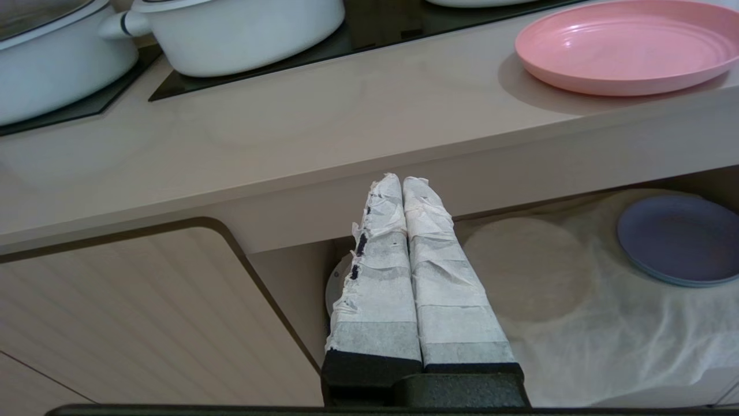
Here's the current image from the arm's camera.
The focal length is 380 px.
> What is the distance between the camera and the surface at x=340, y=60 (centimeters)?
around 54.2 cm
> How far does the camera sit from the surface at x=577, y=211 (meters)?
around 0.791 m
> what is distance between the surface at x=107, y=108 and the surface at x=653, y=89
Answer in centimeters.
around 74.0 cm
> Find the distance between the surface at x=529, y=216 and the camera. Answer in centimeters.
around 82.4 cm
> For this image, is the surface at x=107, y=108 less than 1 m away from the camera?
yes
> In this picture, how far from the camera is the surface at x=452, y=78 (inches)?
around 17.0 in
